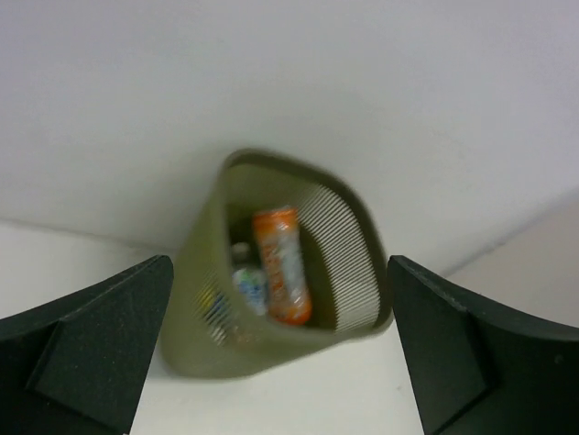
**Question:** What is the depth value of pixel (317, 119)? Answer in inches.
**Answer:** 18.5 in

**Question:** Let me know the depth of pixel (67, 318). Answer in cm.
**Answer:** 8.3 cm

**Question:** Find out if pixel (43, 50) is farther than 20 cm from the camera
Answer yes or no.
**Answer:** yes

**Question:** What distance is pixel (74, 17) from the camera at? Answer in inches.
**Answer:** 13.1 in

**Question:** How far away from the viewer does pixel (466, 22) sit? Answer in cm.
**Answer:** 38.7 cm

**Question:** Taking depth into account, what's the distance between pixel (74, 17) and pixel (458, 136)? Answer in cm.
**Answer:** 50.0 cm

